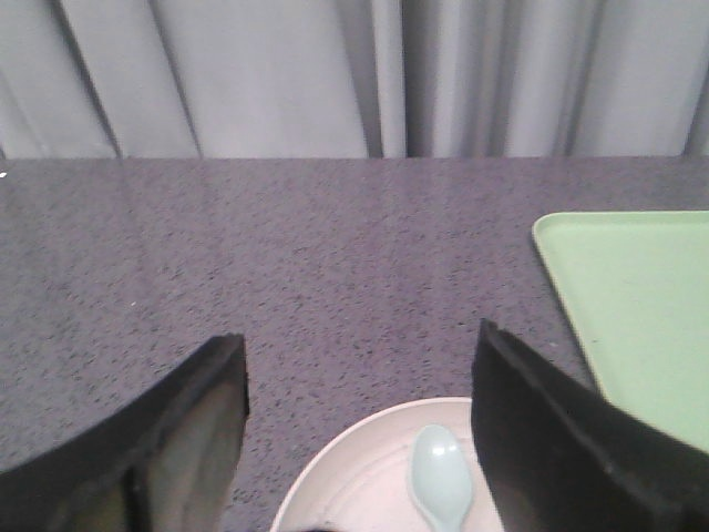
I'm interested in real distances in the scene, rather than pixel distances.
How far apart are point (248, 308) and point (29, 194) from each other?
0.31m

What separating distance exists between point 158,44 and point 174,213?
0.17 m

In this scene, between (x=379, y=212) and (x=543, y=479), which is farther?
(x=379, y=212)

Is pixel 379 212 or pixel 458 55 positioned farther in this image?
pixel 458 55

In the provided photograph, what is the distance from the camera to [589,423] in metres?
0.08

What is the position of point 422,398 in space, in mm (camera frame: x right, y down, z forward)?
(43, 100, 345)

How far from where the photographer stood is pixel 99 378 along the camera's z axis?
363 millimetres

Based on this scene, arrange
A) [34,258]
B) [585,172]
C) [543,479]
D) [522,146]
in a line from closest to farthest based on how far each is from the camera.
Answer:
[543,479] < [34,258] < [585,172] < [522,146]

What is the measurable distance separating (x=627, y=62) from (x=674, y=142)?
0.11 metres

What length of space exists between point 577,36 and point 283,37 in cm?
30.2

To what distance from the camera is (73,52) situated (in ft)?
1.86

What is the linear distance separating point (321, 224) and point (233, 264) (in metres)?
0.09

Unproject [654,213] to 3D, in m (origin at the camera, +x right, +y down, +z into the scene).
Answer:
(0.263, -0.025, 0.483)

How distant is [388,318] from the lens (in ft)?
1.32

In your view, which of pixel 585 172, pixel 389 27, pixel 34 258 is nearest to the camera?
pixel 34 258

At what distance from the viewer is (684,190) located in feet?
1.77

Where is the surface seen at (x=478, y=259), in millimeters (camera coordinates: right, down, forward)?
(103, 16, 457)

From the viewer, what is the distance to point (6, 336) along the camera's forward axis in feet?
1.31

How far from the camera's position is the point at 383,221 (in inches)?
20.09

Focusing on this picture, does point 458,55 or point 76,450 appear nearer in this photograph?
point 76,450

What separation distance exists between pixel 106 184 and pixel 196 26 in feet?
0.62

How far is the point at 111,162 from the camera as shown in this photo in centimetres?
62.3

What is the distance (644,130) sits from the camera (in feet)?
1.94
